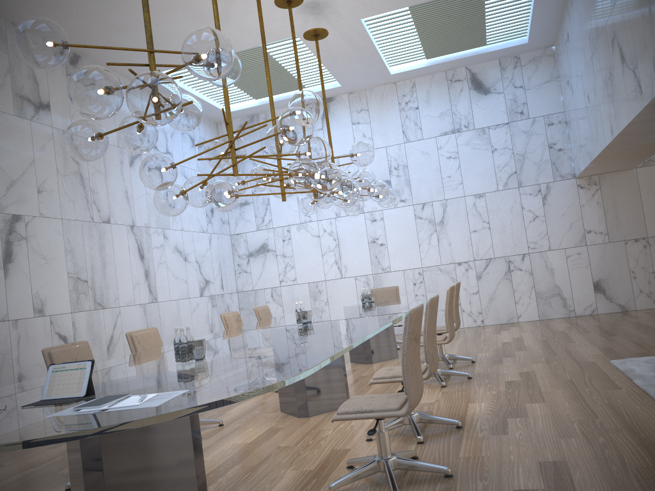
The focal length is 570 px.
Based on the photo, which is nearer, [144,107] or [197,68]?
[144,107]

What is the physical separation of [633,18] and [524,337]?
185 inches

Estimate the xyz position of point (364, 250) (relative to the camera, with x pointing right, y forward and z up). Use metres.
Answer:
(0.74, 11.46, -0.11)

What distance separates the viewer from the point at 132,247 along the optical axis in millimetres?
8911

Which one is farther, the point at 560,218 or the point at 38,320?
the point at 560,218

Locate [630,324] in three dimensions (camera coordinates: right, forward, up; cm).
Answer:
(449, 841, -117)

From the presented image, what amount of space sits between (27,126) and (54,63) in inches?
183

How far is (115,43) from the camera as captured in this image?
8.14 m

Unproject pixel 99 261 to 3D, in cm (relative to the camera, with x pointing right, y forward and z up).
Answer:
(-326, 812, -23)

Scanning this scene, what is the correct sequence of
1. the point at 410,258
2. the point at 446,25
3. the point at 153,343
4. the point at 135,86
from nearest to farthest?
the point at 135,86
the point at 153,343
the point at 446,25
the point at 410,258

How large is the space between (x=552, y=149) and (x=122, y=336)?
813 cm

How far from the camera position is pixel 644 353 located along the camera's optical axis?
6113 millimetres

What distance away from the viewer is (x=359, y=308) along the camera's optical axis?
22.9 feet

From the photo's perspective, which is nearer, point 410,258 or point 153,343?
point 153,343

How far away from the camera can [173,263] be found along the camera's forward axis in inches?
392

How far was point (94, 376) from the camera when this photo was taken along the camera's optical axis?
10.8 ft

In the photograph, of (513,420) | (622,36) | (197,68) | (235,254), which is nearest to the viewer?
(197,68)

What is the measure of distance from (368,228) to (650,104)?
6462mm

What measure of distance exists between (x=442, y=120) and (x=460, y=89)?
0.68 m

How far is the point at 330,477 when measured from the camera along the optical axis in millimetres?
3528

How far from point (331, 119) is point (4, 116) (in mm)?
6375

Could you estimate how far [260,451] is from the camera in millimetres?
4298

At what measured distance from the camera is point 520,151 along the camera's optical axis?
10.7 meters
